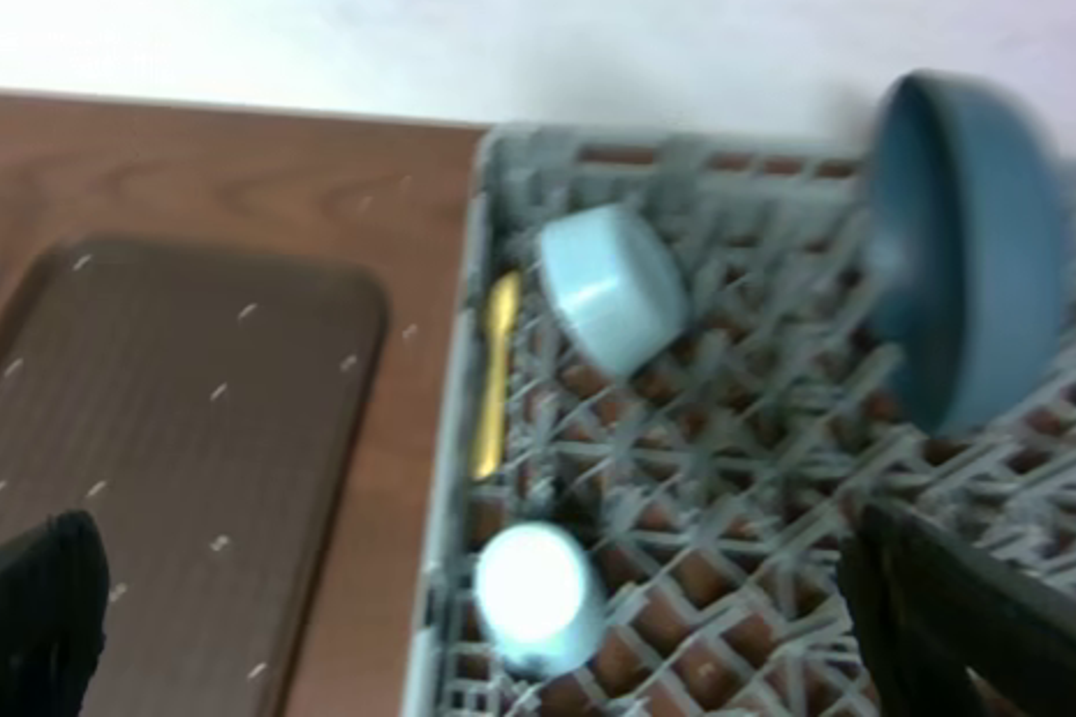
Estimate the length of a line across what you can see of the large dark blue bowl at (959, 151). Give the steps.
Real size ~ 17.8 cm
Edges: (968, 79), (968, 429)
Apparent size = 429 - 79 = 350 px
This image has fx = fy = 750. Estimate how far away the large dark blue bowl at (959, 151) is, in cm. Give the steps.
Depth = focal length * real size / apparent size = 750 * 17.8 / 350 = 38.1 cm
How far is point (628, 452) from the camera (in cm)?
50.8
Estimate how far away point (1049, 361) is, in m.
0.36
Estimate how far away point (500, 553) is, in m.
0.39
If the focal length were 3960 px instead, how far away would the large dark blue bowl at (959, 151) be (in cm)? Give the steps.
Depth = focal length * real size / apparent size = 3960 * 17.8 / 350 = 201.4 cm
